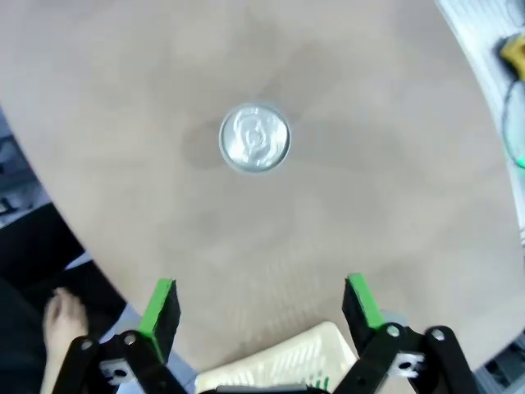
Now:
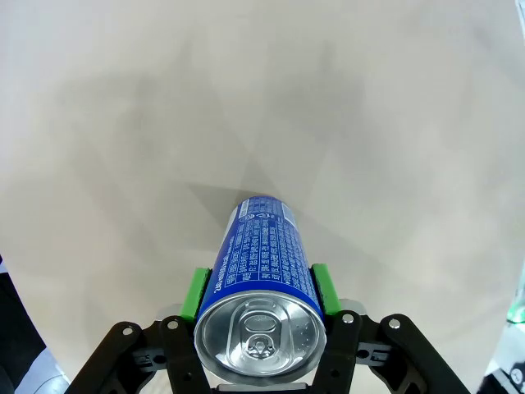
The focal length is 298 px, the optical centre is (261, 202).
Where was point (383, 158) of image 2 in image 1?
[313, 55]
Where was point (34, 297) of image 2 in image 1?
[120, 267]
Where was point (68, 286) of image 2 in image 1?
[144, 240]
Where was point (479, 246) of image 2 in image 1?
[427, 89]
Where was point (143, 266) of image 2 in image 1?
[192, 193]
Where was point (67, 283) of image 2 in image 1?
[143, 237]
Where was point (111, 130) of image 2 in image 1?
[142, 112]
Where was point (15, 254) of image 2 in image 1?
[97, 238]
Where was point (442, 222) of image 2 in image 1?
[382, 80]
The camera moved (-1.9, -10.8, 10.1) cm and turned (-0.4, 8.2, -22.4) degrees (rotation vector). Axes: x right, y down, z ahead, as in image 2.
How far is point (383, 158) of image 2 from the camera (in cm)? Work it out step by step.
Same point in image 1: (313, 55)
Lens distortion: too large to triangulate
Depth ≈ 21.5 cm
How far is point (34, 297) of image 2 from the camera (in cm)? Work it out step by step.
Same point in image 1: (120, 267)
Lens distortion: too large to triangulate
Depth ≈ 24.7 cm
